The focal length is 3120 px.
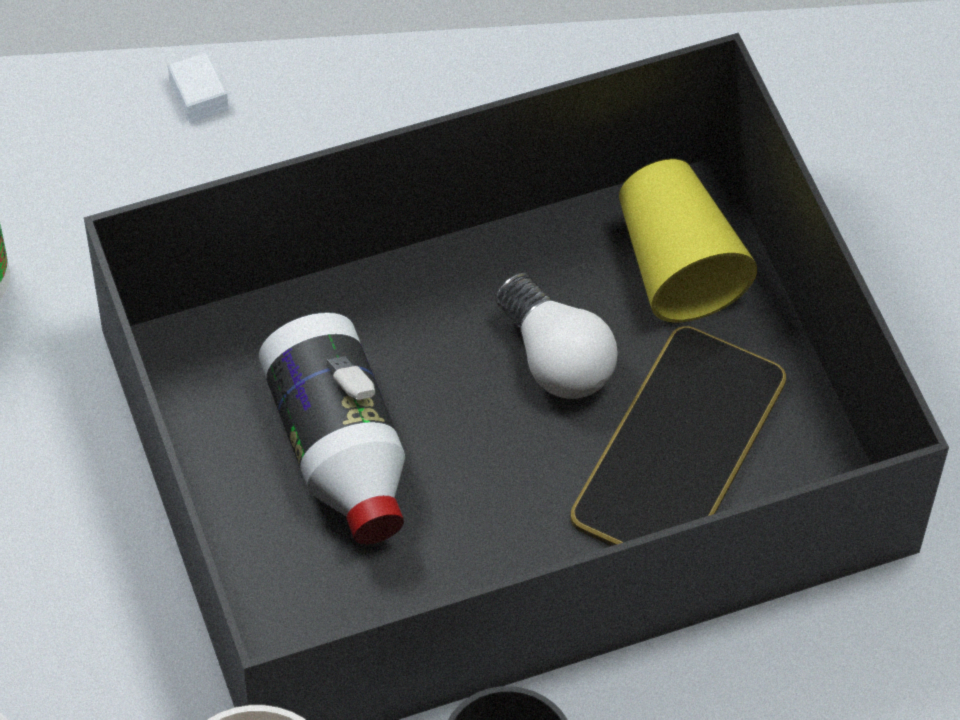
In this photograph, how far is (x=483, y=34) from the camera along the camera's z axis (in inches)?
78.17

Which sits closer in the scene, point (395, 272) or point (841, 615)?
point (841, 615)

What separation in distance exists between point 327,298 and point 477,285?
91 millimetres

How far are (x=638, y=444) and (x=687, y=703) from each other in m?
0.163

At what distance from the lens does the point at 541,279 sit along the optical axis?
1.884 metres

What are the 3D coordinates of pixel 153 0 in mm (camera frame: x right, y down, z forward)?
(-308, -339, 2944)

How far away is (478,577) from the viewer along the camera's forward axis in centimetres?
177.6

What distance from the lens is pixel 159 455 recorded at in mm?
1731

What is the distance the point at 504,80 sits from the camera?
77.42 inches

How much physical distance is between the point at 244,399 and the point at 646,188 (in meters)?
0.269

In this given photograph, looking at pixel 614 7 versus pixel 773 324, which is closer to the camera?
pixel 773 324

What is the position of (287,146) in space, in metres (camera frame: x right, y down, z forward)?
(-0.119, -0.133, 1.937)

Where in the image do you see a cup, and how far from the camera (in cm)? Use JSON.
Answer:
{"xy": [683, 243], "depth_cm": 182.2}

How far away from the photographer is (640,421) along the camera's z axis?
1.823 metres

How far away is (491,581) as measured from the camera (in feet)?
5.823

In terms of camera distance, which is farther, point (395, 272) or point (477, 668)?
point (395, 272)

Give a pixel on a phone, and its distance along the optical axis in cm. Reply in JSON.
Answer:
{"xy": [679, 439], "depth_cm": 181.7}

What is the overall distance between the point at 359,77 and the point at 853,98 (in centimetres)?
31.1

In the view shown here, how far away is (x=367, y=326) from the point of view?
1.864 metres
